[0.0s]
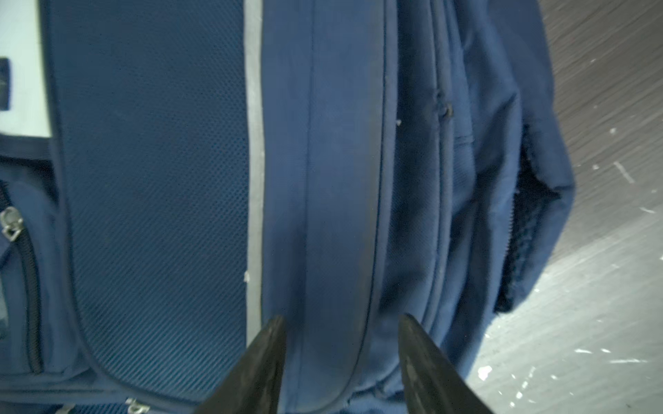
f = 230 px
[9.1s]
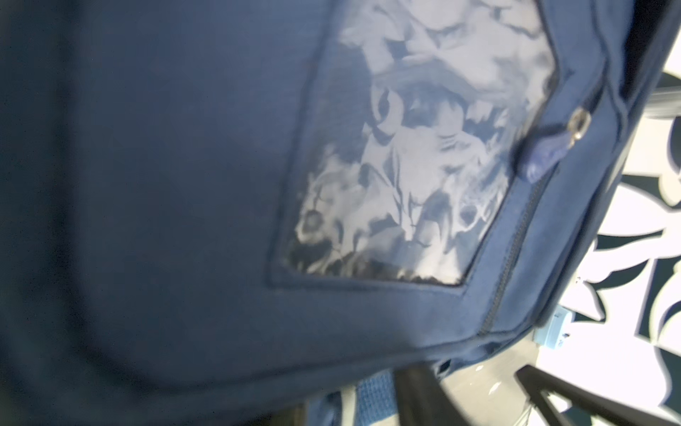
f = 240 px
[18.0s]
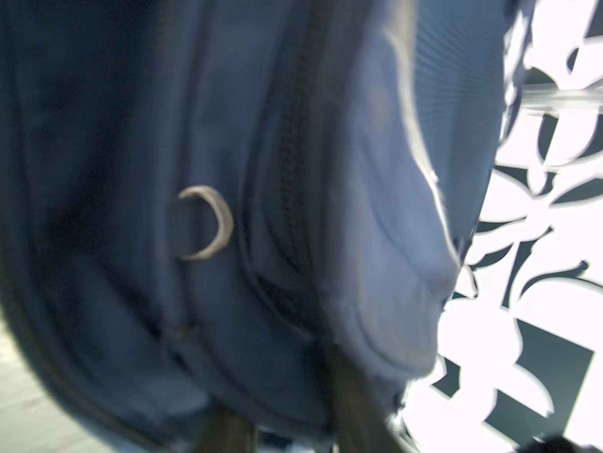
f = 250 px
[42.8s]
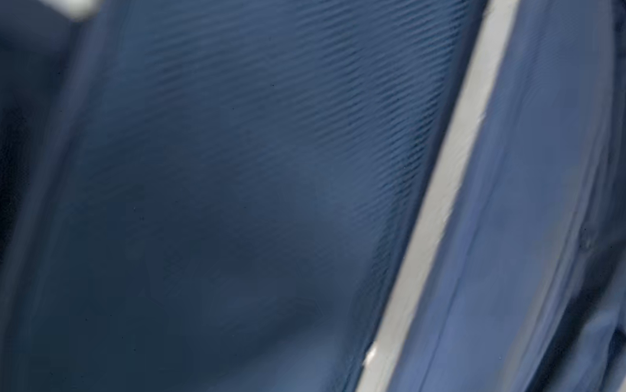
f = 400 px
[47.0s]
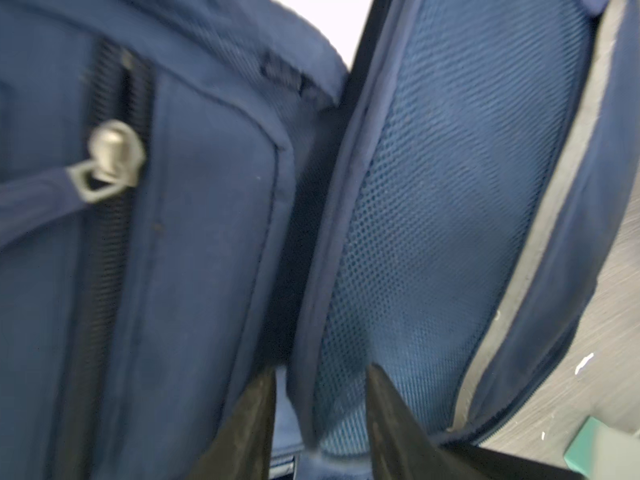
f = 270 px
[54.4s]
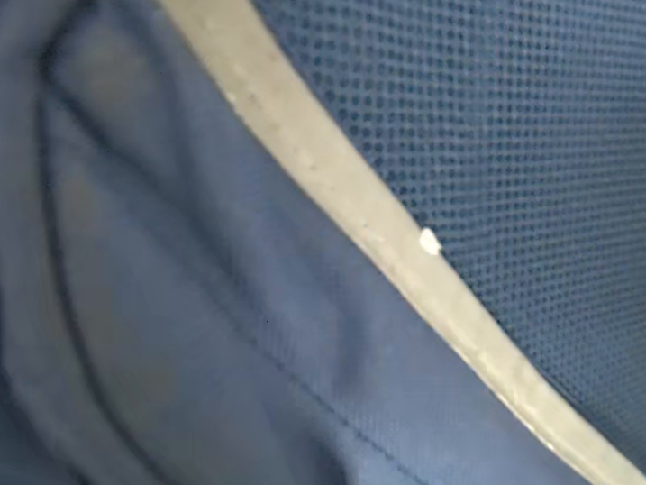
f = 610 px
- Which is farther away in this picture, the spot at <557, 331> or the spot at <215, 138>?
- The spot at <557, 331> sits farther back.
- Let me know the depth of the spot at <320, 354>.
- 8 centimetres or so.
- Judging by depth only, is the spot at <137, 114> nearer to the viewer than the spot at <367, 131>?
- Yes.
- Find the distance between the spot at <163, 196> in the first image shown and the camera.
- The spot at <163, 196> in the first image shown sits about 10 centimetres away.
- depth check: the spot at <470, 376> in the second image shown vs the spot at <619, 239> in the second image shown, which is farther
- The spot at <619, 239> in the second image shown is further away.
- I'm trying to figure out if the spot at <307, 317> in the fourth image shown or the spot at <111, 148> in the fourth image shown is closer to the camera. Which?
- the spot at <111, 148> in the fourth image shown
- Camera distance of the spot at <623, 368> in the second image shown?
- 52 centimetres, roughly.
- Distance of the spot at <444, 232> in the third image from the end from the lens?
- 12 centimetres from the camera.
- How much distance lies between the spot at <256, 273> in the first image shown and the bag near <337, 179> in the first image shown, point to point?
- Estimated: 5 centimetres.
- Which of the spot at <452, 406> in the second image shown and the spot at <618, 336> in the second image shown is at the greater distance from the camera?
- Farther: the spot at <618, 336> in the second image shown
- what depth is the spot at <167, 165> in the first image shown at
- 10 centimetres from the camera.
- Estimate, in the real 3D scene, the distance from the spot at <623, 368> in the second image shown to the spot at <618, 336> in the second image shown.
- About 6 centimetres apart.
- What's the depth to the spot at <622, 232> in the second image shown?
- Depth: 55 centimetres.
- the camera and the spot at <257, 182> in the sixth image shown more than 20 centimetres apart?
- No.
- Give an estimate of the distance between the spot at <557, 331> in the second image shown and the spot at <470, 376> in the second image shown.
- Roughly 30 centimetres.
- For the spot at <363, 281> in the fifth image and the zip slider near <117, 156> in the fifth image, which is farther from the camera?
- The spot at <363, 281> in the fifth image is deeper.
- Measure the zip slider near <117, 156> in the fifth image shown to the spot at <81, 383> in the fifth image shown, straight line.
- roughly 6 centimetres
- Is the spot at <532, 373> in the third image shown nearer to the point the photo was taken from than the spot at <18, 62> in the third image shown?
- No.
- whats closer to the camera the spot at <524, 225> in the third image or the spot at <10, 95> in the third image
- It looks like the spot at <10, 95> in the third image is nearer.
